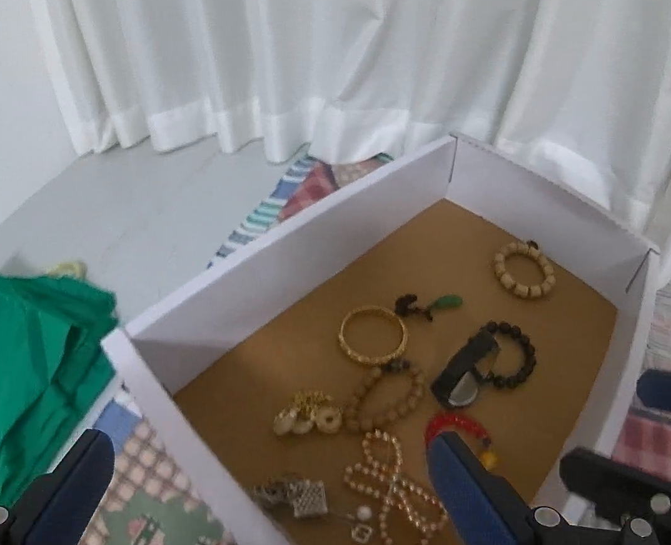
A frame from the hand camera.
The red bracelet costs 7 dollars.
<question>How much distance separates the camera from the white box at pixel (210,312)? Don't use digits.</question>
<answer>thirty centimetres</answer>
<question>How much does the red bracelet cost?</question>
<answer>7 dollars</answer>
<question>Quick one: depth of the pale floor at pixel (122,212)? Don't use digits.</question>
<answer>fifty-four centimetres</answer>
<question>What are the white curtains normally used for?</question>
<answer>They are normally used to cover a window and block light or give privacy.</answer>
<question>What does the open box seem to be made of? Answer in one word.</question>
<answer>Cardboard</answer>
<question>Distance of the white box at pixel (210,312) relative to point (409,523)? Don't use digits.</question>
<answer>twenty-three centimetres</answer>
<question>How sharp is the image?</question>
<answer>Slightly soft and grainy</answer>
